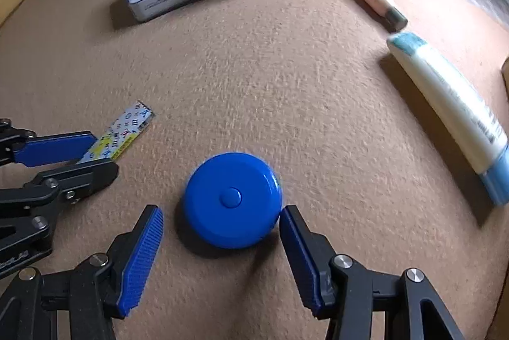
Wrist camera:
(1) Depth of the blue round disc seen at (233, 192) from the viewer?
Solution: 4.8 in
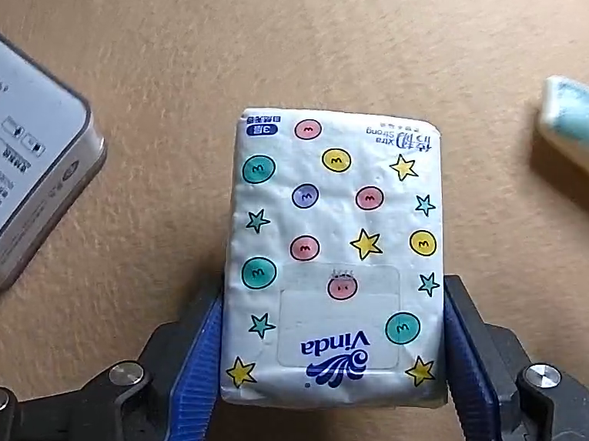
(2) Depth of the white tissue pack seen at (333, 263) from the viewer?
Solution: 4.1 in
